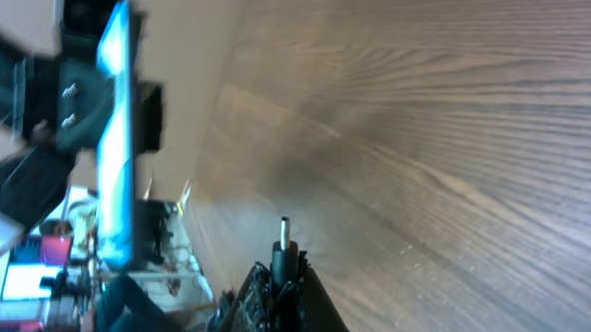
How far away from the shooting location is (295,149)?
1.780 ft

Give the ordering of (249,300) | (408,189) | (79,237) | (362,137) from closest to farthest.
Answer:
(249,300), (408,189), (362,137), (79,237)

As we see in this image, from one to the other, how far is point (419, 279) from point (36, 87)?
367 millimetres

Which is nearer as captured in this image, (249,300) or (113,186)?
(249,300)

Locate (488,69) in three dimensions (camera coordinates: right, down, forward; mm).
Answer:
(185, -93, 309)

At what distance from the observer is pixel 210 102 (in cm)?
89.6

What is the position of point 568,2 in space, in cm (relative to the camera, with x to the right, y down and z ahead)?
(22.5, -13.5, 26.7)

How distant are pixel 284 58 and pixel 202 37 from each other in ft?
1.081

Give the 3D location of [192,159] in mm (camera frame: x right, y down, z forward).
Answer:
(-294, -20, 919)

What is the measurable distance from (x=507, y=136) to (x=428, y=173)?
80mm

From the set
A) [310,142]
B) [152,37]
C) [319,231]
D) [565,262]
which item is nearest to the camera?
[565,262]

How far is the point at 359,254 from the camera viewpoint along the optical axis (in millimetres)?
390

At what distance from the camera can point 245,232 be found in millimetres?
623

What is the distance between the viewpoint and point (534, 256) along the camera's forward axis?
9.92 inches

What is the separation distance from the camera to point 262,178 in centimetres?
61.0

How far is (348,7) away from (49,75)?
0.416 meters

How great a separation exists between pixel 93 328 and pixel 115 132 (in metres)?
1.912

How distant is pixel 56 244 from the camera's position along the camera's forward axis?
219.9cm

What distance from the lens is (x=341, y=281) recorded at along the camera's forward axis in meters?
0.404

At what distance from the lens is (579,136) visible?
244mm

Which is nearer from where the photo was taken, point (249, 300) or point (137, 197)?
point (249, 300)

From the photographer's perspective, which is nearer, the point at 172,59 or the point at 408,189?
the point at 408,189

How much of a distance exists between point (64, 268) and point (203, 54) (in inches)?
79.31
